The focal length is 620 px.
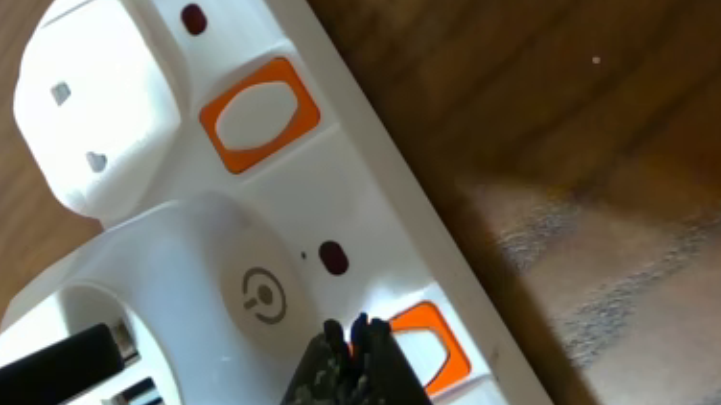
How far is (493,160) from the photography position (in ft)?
0.43

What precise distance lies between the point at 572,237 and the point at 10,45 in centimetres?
17.5

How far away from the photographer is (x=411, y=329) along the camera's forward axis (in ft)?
0.40

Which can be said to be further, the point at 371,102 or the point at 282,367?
the point at 371,102

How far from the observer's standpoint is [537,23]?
0.395 ft

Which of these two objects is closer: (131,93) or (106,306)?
(106,306)

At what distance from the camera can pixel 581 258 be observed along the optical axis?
0.419ft

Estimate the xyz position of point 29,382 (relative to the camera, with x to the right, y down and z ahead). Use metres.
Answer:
(-0.046, 0.025, 0.086)

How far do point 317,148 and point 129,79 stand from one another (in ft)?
0.14

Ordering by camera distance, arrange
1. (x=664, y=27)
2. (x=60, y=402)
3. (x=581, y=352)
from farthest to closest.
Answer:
1. (x=581, y=352)
2. (x=664, y=27)
3. (x=60, y=402)

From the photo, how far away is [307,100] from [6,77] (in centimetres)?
12.9

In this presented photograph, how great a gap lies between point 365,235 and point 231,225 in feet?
0.09

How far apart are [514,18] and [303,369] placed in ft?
0.26

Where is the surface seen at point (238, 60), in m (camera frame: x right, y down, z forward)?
(-0.024, -0.028, 0.122)

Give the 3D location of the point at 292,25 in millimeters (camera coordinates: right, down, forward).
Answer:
(-14, -36, 124)

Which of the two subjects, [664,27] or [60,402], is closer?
[60,402]

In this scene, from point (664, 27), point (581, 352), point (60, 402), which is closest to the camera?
point (60, 402)

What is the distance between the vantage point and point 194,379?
9.6 cm

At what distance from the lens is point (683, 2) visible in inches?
4.31

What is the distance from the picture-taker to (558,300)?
0.430ft

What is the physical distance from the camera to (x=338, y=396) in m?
0.08

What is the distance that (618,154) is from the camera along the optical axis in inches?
4.71

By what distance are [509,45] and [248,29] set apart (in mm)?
52
